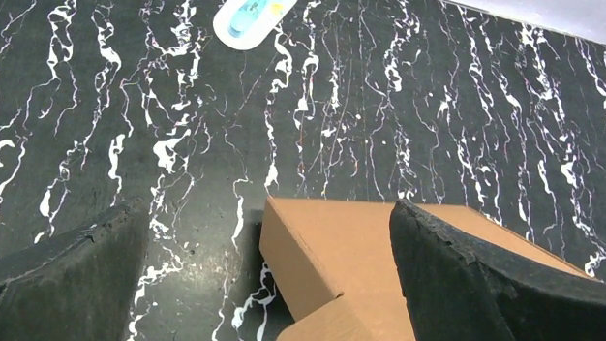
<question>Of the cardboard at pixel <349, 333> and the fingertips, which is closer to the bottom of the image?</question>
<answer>The cardboard at pixel <349, 333></answer>
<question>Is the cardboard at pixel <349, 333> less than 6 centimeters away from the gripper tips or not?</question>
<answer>No</answer>
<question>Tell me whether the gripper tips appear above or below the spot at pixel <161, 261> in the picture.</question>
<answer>Above</answer>
